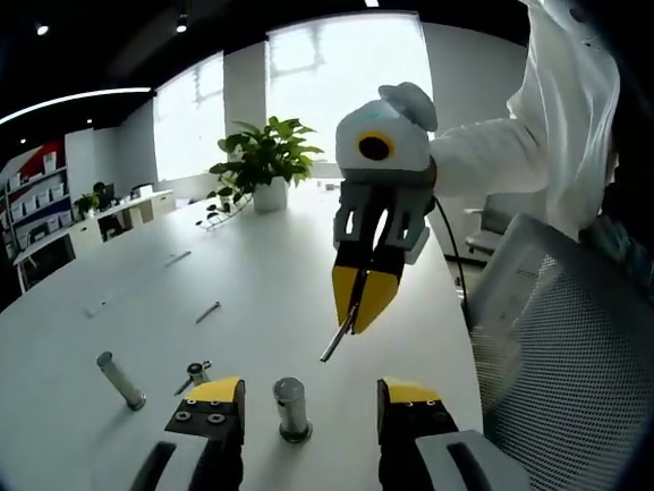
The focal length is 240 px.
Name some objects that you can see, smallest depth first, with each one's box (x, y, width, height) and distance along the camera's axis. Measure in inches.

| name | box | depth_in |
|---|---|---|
| silver metal cylinder | [273, 378, 40, 65] | 5.3 |
| silver metal cylinder | [187, 361, 24, 25] | 5.8 |
| silver metal cylinder | [96, 352, 50, 58] | 6.7 |
| green potted plant | [206, 116, 116, 105] | 29.1 |
| gray mesh chair | [465, 189, 80, 66] | 57.0 |

